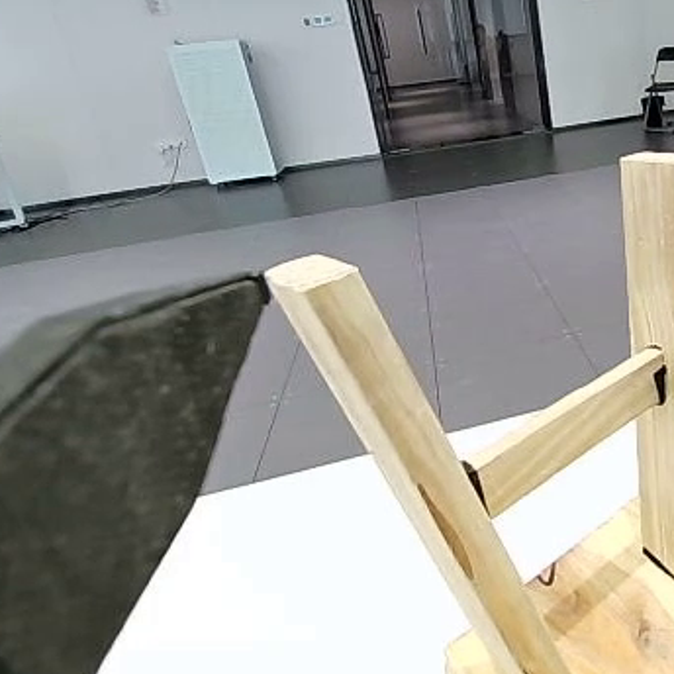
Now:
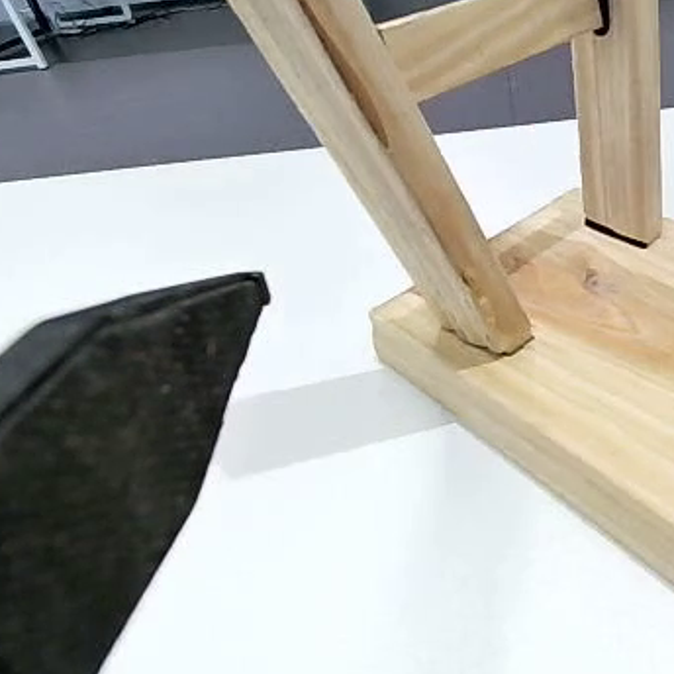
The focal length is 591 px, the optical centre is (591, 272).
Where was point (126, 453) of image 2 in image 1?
on the gripper
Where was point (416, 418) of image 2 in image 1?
out of view
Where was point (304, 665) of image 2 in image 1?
out of view
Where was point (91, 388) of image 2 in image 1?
on the gripper
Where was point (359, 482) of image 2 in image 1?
out of view
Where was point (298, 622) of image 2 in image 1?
out of view
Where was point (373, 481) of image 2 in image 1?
out of view
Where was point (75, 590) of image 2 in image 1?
on the gripper
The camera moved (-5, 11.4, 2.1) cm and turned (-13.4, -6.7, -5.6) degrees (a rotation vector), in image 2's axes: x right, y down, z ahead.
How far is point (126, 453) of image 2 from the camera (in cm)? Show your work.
Same point in image 1: it moves with the camera, so can't triangulate
Depth by eye ~ 7.1 cm
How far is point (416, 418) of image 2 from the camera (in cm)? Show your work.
Same point in image 1: out of view, so can't triangulate
Depth by eye ~ 23.8 cm
